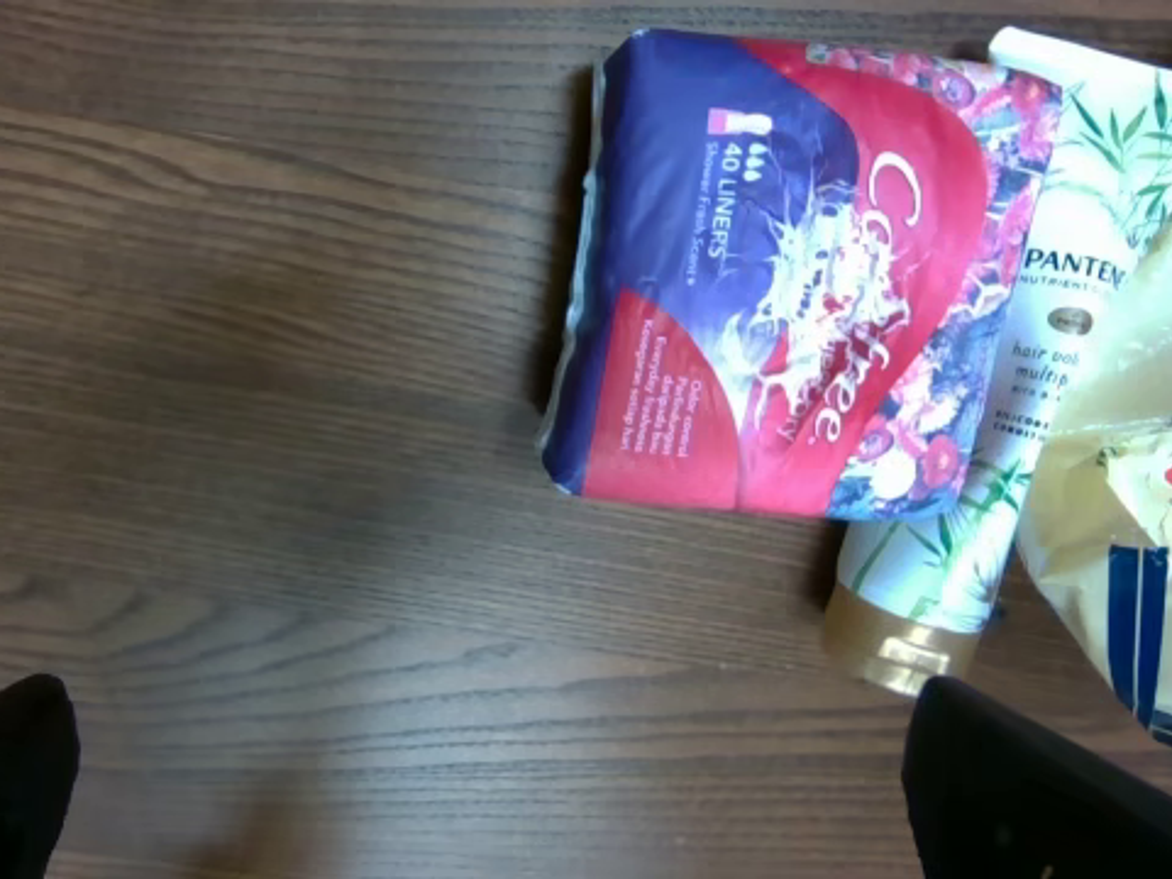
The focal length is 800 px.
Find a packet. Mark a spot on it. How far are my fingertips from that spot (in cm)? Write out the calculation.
Where the fingertips would meet: at (467, 722), depth ≈ 9.5 cm
Packet: at (819, 172), depth ≈ 20.8 cm
Forward = object depth - fingertip depth = 20.8 - 9.5 = 11.3 cm
Right of the fingertips ≈ 9.1 cm
Down from the fingertips ≈ -10.5 cm
Straight-line distance = √(forward² + right² + down²) = √(11.3² + 9.1² + (-10.5)²) = 17.9 cm
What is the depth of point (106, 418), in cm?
27.8
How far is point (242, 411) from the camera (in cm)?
27.9
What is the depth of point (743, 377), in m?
0.223
